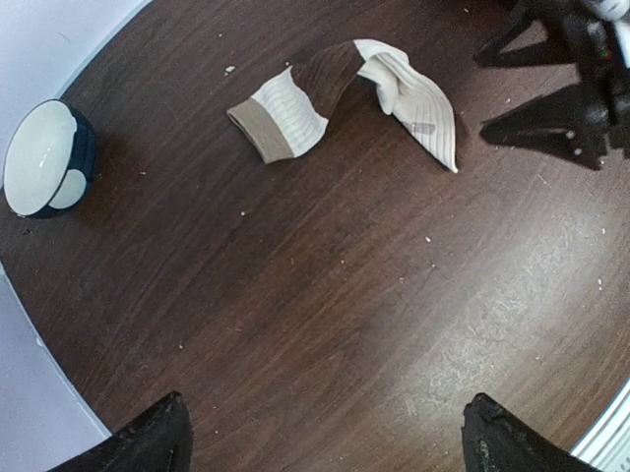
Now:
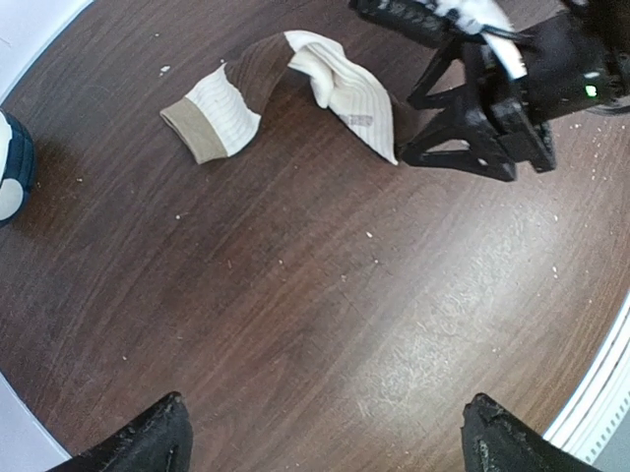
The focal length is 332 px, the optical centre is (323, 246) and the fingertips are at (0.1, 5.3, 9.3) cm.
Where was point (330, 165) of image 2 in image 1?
[392, 170]
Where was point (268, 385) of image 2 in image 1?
[321, 380]
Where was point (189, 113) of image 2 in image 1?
[256, 113]
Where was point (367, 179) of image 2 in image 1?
[428, 185]
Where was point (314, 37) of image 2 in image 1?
[383, 47]
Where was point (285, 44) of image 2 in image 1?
[356, 53]
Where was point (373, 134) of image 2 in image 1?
[435, 142]
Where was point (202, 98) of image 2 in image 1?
[268, 100]
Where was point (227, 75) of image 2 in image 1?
[294, 78]
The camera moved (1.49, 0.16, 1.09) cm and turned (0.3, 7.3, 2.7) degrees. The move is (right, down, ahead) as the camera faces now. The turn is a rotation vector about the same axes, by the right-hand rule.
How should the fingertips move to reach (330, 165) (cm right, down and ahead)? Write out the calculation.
Same point in image 1: (392, 170)
Lens distortion: too large to triangulate
Depth by eye ~ 25.8 cm
Right of the camera = (x - centre x) * depth / focal length = (330 - 323) * 25.8 / 332 = 0.5 cm
Down from the camera = (y - centre y) * depth / focal length = (165 - 246) * 25.8 / 332 = -6.3 cm
From the fingertips = (right, down, depth) - fingertips = (0.5, -6.3, 25.8) - (0.1, 5.3, 9.3) = (0.4, -11.6, 16.5) cm
Would the fingertips close on that exact spot? no
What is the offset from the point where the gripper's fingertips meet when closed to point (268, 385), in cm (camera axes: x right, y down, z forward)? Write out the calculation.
Same point in image 1: (321, 380)
Lens distortion: too large to triangulate
Depth by eye ~ 24.5 cm
Right of the camera ~ -4.4 cm
Down from the camera ~ 11.1 cm
From the fingertips = (right, down, depth) - fingertips = (-4.4, 11.1, 24.5) - (0.1, 5.3, 9.3) = (-4.5, 5.8, 15.2) cm
Would the fingertips close on that exact spot? no
